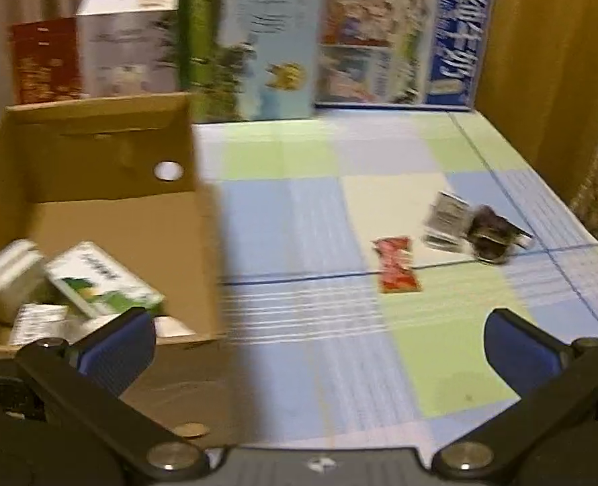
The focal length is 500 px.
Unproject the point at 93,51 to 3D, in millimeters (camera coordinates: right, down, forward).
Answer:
(-289, -258, 617)

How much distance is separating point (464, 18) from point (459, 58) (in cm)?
7.0

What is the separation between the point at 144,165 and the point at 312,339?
28.0 centimetres

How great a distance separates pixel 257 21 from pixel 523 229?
44.9 centimetres

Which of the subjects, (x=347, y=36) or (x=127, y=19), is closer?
(x=127, y=19)

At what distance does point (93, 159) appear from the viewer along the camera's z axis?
21.00 inches

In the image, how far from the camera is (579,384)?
7.5 cm

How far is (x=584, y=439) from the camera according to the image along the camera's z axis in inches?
2.33

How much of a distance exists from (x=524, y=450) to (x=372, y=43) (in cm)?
75.3

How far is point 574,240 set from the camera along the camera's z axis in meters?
0.561

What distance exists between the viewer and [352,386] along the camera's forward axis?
404mm

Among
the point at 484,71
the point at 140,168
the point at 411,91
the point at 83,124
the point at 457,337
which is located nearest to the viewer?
the point at 457,337

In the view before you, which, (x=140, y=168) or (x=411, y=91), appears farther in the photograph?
(x=411, y=91)

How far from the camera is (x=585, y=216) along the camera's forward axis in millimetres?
1030

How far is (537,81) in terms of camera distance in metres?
0.929

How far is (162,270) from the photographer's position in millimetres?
492

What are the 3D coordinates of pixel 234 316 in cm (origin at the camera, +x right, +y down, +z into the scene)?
(-6.0, 6.8, 45.8)

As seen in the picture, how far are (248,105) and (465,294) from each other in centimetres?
42.5

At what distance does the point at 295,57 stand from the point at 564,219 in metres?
0.440

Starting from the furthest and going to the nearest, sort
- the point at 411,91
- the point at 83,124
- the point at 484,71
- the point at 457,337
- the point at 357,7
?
the point at 484,71
the point at 411,91
the point at 357,7
the point at 83,124
the point at 457,337

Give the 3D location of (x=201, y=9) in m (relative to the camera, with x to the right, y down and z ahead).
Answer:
(-0.134, -0.310, 0.613)

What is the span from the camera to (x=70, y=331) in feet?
1.216

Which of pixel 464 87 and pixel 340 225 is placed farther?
pixel 464 87
